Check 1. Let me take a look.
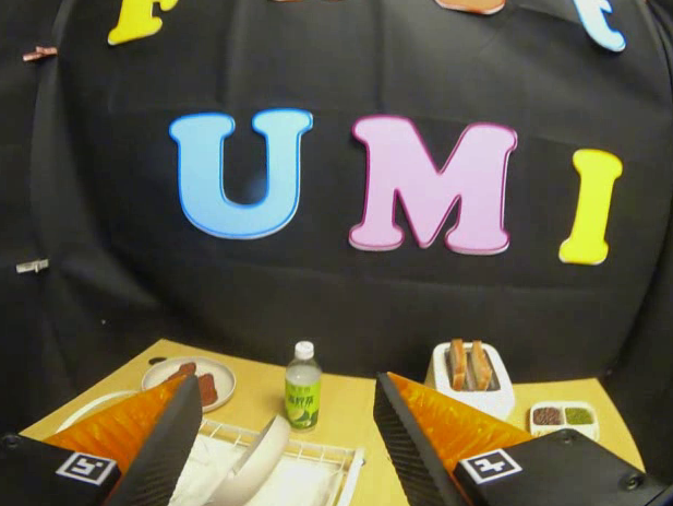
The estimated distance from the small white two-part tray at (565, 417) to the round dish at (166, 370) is 84.4 cm.
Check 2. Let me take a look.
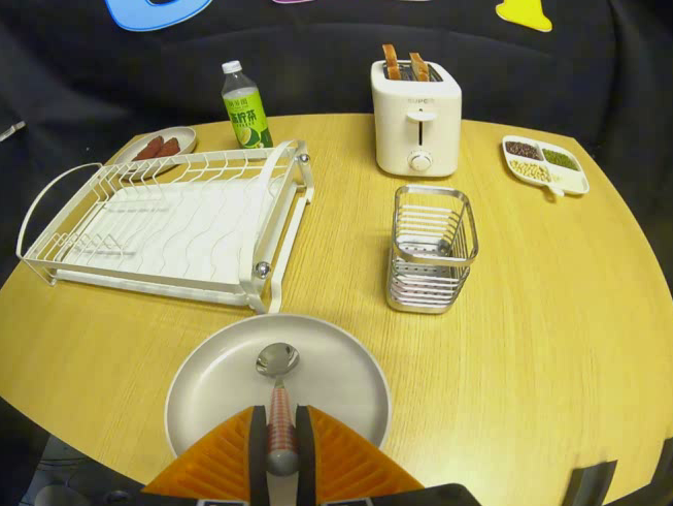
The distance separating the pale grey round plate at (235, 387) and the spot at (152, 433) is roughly 11.2 cm.
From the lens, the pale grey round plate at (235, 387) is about 29.0 cm away.
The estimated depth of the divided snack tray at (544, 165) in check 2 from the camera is 48.4 cm.
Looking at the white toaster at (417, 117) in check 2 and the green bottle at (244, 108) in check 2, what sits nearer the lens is the white toaster.
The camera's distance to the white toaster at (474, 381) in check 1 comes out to 50.7 cm.
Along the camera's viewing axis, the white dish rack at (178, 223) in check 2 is 46.3 cm out.
